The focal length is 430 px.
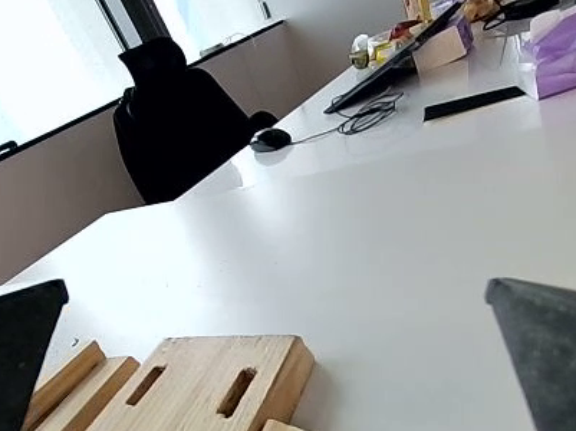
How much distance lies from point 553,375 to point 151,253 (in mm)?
622

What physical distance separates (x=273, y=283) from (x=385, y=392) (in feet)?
0.61

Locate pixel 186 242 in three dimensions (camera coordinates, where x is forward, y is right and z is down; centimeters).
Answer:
(62.4, -14.6, 3.9)

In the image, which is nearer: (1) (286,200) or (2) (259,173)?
(1) (286,200)

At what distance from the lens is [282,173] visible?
72.7cm

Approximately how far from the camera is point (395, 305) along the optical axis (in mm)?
313

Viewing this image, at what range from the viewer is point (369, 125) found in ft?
2.49

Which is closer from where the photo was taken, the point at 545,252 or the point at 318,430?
the point at 318,430

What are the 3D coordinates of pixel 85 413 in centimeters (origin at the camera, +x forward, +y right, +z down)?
(32.0, -15.5, 15.1)

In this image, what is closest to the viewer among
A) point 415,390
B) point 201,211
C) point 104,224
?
point 415,390

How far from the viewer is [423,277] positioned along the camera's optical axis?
32.8 cm

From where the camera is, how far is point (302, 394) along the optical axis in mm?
271

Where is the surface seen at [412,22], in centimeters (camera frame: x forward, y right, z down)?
(124.9, 33.7, -51.5)

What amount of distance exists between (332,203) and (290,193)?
108mm

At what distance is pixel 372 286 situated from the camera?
34.5cm

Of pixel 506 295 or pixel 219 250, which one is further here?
pixel 219 250

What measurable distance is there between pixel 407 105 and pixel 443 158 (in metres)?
0.29

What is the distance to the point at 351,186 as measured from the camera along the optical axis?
55.7 centimetres

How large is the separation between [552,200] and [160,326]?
36.9 cm

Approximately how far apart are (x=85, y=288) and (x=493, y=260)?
1.773 feet

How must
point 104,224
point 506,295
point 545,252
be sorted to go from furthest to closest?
1. point 104,224
2. point 545,252
3. point 506,295

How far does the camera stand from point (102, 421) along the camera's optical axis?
0.28 meters

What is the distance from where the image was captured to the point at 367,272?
367 mm
